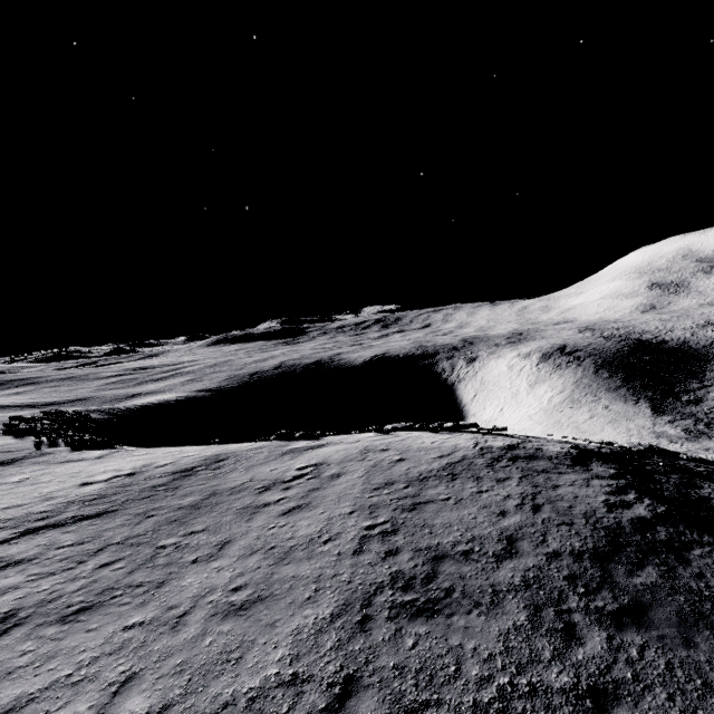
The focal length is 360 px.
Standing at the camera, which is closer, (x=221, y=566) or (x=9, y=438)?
(x=221, y=566)

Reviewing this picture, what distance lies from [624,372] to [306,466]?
2719 inches

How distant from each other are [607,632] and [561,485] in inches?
262

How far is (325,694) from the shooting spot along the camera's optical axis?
20.0 feet

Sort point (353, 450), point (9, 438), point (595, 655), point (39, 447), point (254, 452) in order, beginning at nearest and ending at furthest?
point (595, 655), point (353, 450), point (254, 452), point (39, 447), point (9, 438)

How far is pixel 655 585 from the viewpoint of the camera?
27.2ft

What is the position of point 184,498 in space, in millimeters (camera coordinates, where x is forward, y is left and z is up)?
(14234, 6873, -5627)

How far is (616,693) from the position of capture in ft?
19.5

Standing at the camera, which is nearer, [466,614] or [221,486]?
[466,614]

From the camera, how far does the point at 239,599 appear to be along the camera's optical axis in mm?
8414

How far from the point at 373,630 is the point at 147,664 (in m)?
4.43

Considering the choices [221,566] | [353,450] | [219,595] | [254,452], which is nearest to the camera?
[219,595]

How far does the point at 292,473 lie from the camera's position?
15531mm

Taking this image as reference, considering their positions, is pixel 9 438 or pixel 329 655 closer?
pixel 329 655

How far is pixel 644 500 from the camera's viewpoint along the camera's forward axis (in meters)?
12.2

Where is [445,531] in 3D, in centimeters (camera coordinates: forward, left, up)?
(1046, -260, -512)

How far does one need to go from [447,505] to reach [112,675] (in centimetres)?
925

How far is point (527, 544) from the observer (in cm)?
972

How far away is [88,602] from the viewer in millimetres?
8828

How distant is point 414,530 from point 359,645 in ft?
13.1

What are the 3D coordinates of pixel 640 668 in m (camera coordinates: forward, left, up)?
(6.35, -5.05, -5.54)

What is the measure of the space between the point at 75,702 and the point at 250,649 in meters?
3.01

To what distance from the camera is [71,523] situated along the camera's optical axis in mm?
13094
